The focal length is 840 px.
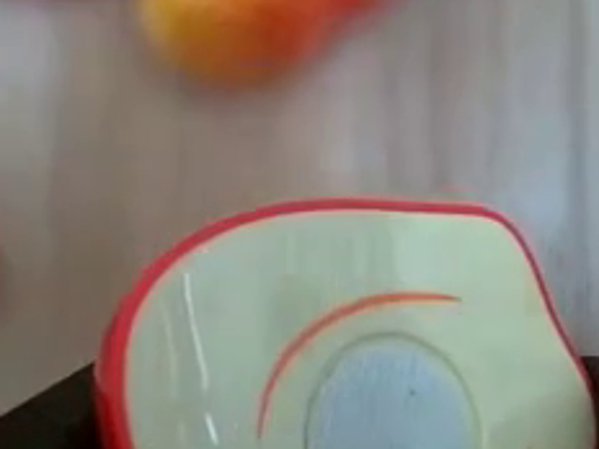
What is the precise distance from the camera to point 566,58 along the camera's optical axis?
12.2cm

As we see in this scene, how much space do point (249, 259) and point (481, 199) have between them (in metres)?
0.050

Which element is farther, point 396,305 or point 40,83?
point 40,83

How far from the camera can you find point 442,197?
4.77 inches

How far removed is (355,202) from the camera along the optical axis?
0.298ft

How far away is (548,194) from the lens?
0.121 meters

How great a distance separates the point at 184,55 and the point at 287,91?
0.021 meters

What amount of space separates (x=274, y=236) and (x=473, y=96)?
0.051 metres

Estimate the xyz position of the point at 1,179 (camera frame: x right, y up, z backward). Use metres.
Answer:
(-0.044, 0.007, -0.122)

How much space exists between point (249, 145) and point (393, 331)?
4.6 centimetres

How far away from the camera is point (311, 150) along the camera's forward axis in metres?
0.122

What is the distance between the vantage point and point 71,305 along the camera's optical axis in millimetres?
121

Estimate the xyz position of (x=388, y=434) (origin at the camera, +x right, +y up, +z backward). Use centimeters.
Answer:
(0.9, -2.1, -8.2)

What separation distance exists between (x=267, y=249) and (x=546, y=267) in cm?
5.4

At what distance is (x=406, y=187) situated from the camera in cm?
12.1

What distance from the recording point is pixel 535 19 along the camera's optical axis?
122 millimetres

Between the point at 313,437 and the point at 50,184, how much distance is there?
6.3 centimetres

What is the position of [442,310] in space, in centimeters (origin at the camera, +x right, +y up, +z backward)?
(1.5, -0.9, -8.8)

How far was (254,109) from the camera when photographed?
0.401 ft
